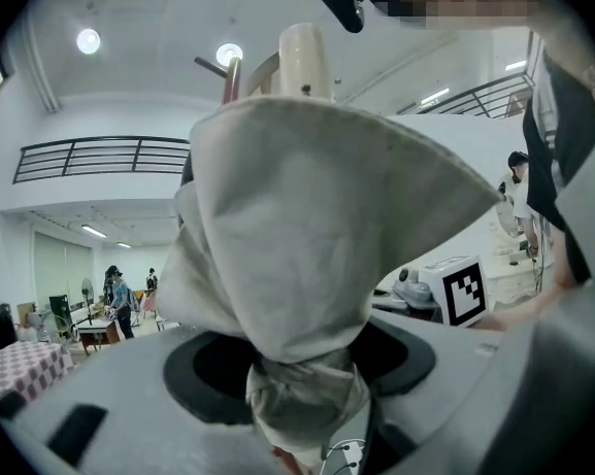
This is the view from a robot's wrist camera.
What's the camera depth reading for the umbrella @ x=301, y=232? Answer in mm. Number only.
61
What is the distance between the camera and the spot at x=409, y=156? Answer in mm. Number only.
55
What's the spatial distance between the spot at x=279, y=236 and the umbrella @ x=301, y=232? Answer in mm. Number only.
9
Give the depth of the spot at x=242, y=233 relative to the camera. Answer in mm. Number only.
60
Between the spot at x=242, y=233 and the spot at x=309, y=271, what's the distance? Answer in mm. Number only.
32
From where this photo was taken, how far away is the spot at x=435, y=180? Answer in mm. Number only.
56
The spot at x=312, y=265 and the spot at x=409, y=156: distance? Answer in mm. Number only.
64
